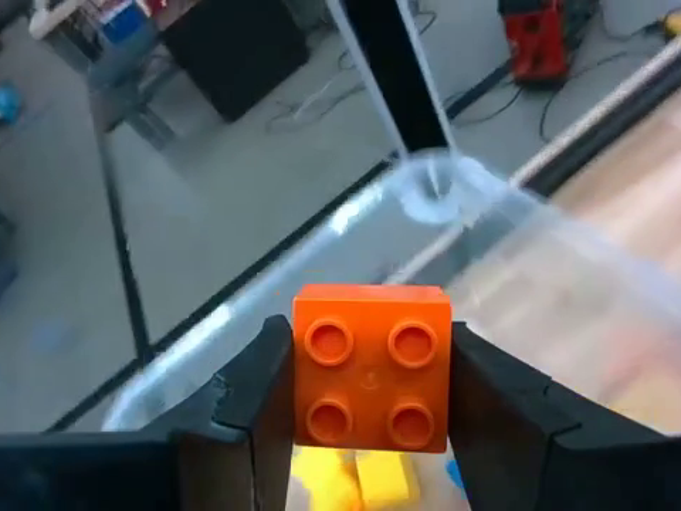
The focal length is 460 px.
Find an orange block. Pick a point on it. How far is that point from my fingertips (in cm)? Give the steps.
Where the fingertips would meet: pixel (371, 340), depth ≈ 11.0 cm
Orange block: pixel (371, 383), depth ≈ 9.2 cm
Forward = object depth − fingertip depth = 9.2 − 11.0 = -1.8 cm
Right of the fingertips ≈ -0.2 cm
Down from the fingertips ≈ 0.6 cm
Straight-line distance = √(forward² + right² + down²) = √((-1.8)² + (-0.2)² + 0.6²) = 1.9 cm
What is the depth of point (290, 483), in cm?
34.9
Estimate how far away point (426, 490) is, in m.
0.302
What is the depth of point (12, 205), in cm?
326.7
